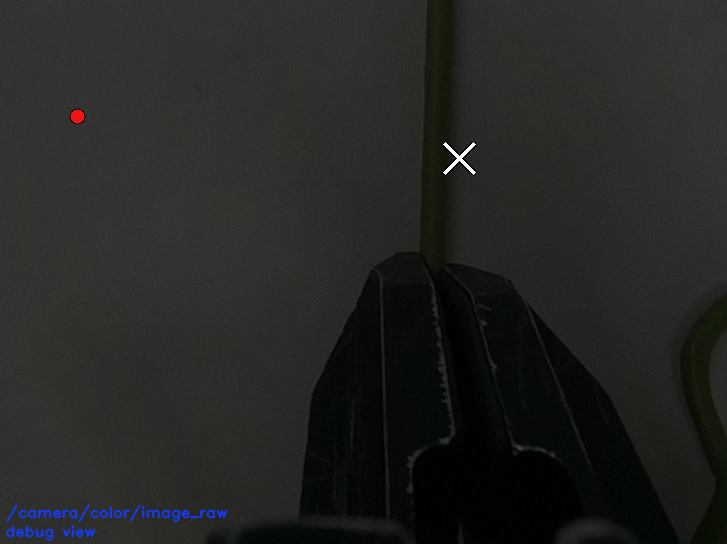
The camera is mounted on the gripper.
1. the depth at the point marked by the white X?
~10.7 centimeters
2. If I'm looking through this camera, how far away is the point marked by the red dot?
~11.4 centimeters
